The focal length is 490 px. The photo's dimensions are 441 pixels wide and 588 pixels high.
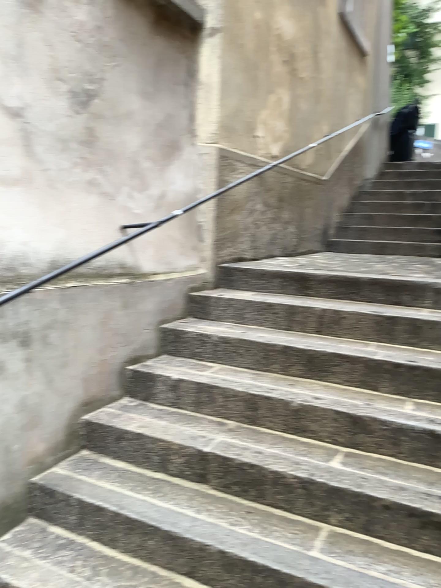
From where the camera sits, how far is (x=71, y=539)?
1833mm

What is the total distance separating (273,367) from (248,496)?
2.28 ft

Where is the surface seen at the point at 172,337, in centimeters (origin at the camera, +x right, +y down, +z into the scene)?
(-26, 28, 269)

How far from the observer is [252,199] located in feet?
12.5

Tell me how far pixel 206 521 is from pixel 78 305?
1.10m

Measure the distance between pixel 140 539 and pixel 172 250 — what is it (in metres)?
1.68

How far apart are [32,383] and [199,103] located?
2.00m

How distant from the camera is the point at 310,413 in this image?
2.06 meters

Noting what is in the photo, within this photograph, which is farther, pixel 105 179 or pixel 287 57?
pixel 287 57

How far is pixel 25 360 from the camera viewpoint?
199 centimetres

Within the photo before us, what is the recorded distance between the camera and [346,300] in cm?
272

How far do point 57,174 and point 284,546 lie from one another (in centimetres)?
178

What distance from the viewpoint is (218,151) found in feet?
10.8

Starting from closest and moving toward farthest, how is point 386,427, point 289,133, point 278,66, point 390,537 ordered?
point 390,537 → point 386,427 → point 278,66 → point 289,133

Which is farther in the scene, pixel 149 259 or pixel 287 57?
pixel 287 57

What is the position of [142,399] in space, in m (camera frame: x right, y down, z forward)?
(-0.38, 0.56, 2.42)

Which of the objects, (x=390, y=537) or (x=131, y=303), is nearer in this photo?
(x=390, y=537)

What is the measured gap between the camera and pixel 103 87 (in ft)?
8.22

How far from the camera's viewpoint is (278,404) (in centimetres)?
211

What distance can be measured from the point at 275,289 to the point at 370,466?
1.32 metres

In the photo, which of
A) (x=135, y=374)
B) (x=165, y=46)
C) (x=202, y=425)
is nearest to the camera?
(x=202, y=425)

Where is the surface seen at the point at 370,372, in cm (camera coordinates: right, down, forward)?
(69, 39, 225)

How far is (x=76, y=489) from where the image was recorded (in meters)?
1.91
